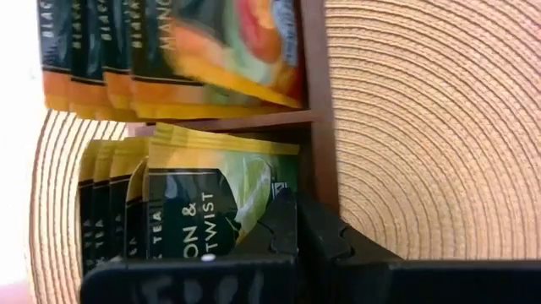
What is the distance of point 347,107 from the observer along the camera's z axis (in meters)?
0.140

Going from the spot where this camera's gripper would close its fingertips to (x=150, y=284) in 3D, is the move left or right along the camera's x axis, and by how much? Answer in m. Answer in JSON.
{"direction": "left", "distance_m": 0.026}

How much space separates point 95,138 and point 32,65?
63 mm

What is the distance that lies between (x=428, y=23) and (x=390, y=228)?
104 millimetres

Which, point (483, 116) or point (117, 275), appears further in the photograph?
point (483, 116)

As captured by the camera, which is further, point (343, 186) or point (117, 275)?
point (343, 186)

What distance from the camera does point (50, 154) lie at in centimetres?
16.7

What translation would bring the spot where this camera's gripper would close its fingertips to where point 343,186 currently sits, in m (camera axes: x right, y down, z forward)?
(0.027, -0.003, 0.032)

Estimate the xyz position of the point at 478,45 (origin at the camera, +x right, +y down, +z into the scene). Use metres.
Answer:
(0.100, -0.053, 0.131)

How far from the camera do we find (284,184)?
0.359 ft

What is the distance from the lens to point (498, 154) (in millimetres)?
132

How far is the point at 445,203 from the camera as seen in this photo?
0.445ft

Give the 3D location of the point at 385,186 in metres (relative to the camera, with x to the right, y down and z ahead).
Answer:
(0.058, 0.016, 0.139)

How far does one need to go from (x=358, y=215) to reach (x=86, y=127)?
6.46 inches

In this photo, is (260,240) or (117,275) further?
(260,240)

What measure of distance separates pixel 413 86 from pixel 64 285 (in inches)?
9.15

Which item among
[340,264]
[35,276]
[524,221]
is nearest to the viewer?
[340,264]

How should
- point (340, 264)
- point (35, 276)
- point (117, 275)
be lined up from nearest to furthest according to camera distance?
point (117, 275)
point (340, 264)
point (35, 276)

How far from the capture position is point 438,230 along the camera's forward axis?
13.7 cm

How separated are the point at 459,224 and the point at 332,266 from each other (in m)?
0.108

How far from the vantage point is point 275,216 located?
8.0cm

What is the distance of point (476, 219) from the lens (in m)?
0.134

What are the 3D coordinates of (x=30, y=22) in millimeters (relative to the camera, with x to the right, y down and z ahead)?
(-149, -81, 166)

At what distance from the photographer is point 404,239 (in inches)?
5.48

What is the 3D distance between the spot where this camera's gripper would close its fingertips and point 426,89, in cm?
8.8

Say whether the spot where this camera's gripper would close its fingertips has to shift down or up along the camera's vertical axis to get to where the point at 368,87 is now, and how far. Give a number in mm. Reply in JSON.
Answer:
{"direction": "up", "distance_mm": 53}

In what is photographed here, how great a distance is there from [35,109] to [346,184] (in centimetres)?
19.2
